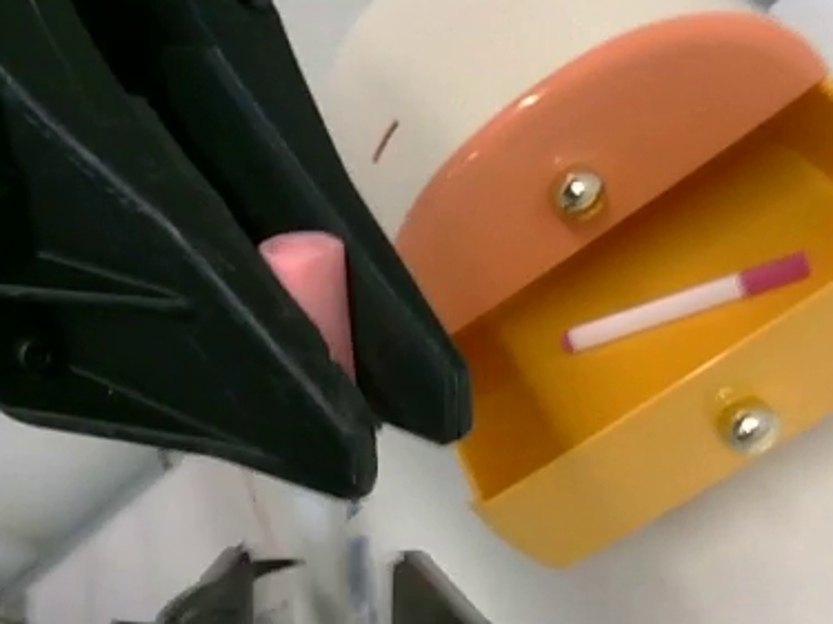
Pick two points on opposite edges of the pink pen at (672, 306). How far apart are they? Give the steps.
Actual span ~ 11.7 cm
Edge pixels: (565, 341), (806, 264)
Span in the image = sqrt((806 - 565)**2 + (341 - 264)**2) = 253 px
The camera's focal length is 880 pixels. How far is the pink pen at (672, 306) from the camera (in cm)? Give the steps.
Distance from the camera = focal length * actual span / span in the image = 880 * 11.7 / 253 = 40.7 cm
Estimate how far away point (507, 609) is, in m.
0.537
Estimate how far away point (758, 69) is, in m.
0.351
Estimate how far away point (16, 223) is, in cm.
14.4
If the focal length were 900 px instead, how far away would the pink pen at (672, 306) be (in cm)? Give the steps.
Distance from the camera = focal length * actual span / span in the image = 900 * 11.7 / 253 = 41.6 cm
